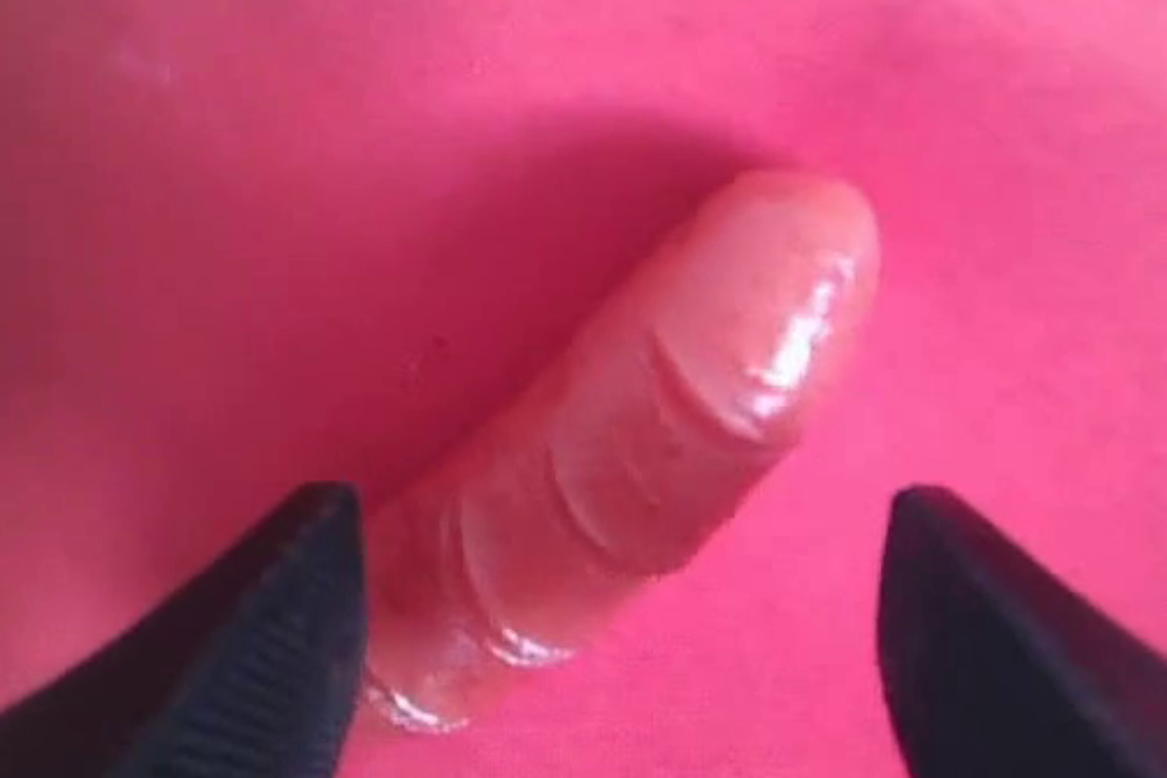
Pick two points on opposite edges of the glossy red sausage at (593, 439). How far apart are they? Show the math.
Real size ≈ 2.6 cm
Endpoints: (536, 379), (699, 551)
Size in the image = sqrt((699 - 536)^2 + (551 - 379)^2) = 237 px
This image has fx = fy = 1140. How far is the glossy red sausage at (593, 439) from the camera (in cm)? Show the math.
Depth = focal length * real size / size in the image = 1140 * 2.6 / 237 = 12.5 cm
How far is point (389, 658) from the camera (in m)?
0.13
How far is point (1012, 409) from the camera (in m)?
0.14
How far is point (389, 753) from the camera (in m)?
0.15
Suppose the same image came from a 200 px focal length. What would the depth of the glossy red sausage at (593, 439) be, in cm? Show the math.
Depth = focal length * real size / size in the image = 200 * 2.6 / 237 = 2.2 cm
